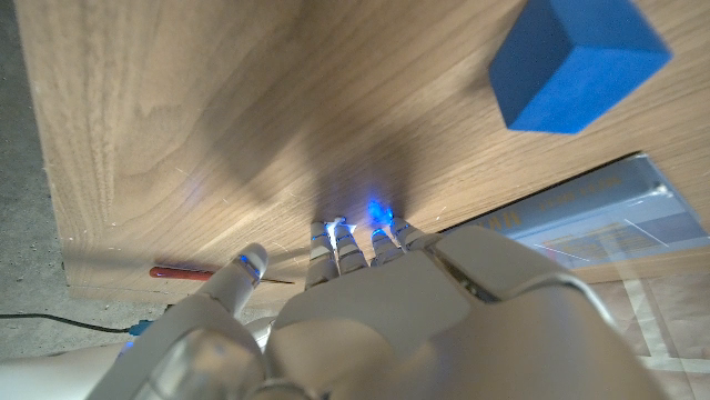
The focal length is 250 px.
### Is distance camera to the point at <600, 217> smaller than 30 centimetres?
yes

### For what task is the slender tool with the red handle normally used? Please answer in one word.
Screwdriving

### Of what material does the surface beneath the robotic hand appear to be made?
The surface appears to be made of wood or a wood-grain laminate.

### depth of the blue block at <577, 61>
Give it in cm.
approx. 5.1 centimetres

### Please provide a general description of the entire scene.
A pale robotic hand reaches over a wood-grain surface, with small spots of blue light near its fingertips. A solid blue block, a slender tool with a red handle and a flat, shiny bluish rectangular item rest on the surface. A grey floor and a dark cable are visible at the left.

### Depth comparison between point <202, 111> and point <508, 120>: which is farther?
point <202, 111>

### What depth would a depth sensor at the camera report for point <458, 55>? Give it in cm.
approx. 7.4 centimetres

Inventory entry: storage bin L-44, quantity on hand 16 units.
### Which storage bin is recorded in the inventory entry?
The recorded storage bin is L-44.

